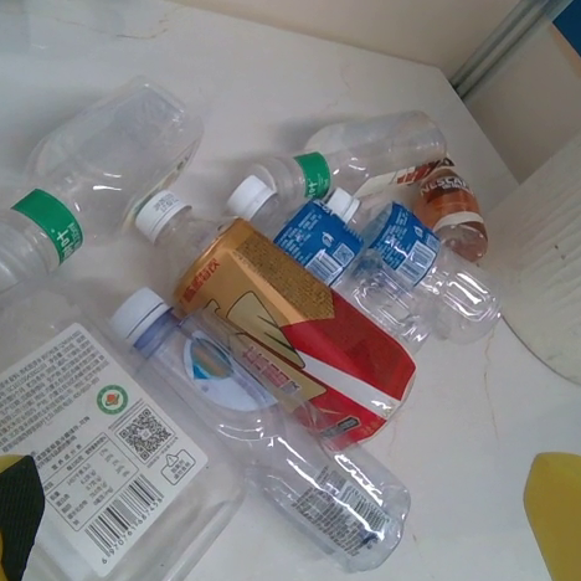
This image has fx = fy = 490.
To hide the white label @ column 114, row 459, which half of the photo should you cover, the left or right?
Left.
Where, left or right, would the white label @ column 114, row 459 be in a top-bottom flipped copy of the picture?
Left.
